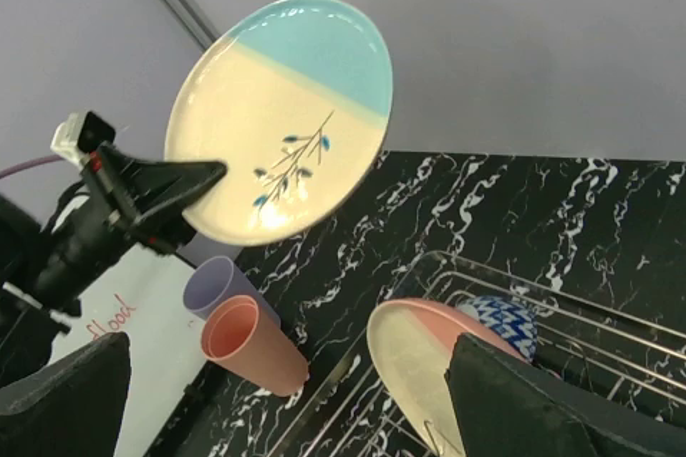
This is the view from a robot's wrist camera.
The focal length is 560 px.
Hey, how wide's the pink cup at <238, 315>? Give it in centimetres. About 7.5 cm.
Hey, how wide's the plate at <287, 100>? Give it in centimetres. About 20.4 cm.
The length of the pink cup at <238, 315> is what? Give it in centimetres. About 14.1 cm.
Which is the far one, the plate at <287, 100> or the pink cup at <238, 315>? The pink cup.
